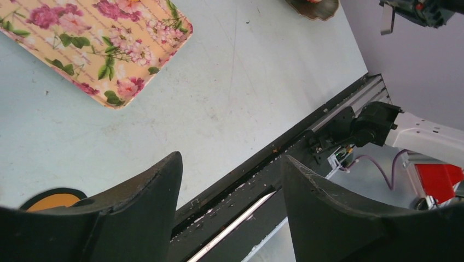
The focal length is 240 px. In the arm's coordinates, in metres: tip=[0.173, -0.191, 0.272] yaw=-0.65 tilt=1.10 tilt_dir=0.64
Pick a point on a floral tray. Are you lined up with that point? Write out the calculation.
Floral tray: at (106, 41)
Spot straight below the gripper: (152, 162)
Error right in the picture: about -0.078 m
Error up in the picture: about 0.187 m
Picture right, in the arm's axes = (cos(yaw), sin(yaw)) = (cos(-0.65), sin(-0.65)) = (0.796, -0.605)
Picture up, in the arm's axes = (-sin(yaw), cos(yaw)) = (0.605, 0.796)
Move = error right * picture right + error up * picture up = -0.078 * (0.796, -0.605) + 0.187 * (0.605, 0.796) = (0.051, 0.196) m
Target = tip + move = (0.173, -0.191) + (0.051, 0.196) = (0.224, 0.005) m
Length of the move = sqrt(0.051^2 + 0.196^2) = 0.203 m
Lined up (within 0.02 m)? 0.203 >= 0.02, so no
